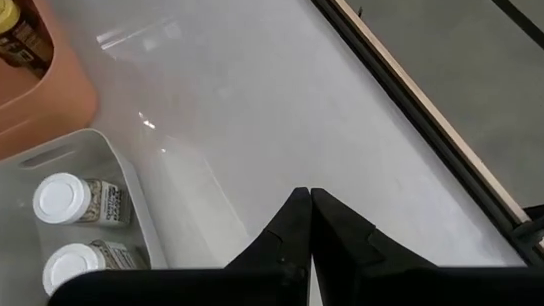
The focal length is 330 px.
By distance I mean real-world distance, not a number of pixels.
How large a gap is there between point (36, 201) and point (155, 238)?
0.404ft

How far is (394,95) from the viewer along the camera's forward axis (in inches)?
17.27

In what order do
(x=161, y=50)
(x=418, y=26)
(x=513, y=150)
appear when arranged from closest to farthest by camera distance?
(x=161, y=50) < (x=513, y=150) < (x=418, y=26)

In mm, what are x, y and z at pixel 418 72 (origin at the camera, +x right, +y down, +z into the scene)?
(641, -352, 1396)

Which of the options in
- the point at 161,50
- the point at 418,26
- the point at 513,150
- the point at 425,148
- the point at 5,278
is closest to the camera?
the point at 5,278

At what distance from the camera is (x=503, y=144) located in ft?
4.256

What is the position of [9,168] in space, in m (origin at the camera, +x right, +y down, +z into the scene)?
(-0.276, 0.016, 0.346)

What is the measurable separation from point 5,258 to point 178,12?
38.3 centimetres

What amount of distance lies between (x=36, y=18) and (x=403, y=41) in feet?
4.650

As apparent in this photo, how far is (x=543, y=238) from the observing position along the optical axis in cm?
35.8

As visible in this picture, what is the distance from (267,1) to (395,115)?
0.261 meters

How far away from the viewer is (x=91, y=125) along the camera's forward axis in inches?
17.03

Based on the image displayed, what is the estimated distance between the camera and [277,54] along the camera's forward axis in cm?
46.8

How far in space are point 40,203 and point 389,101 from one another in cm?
41.5

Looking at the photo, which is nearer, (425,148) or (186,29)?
(425,148)

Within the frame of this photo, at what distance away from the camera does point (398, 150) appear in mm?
419

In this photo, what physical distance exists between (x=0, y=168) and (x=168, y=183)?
17.0cm

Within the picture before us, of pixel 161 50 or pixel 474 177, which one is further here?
pixel 161 50

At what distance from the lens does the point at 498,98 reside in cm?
136.1

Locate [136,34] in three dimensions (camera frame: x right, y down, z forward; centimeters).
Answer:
(-20.1, -17.6, 48.1)

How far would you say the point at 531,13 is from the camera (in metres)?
1.499

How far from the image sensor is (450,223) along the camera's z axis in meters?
0.389

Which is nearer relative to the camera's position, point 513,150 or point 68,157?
point 68,157
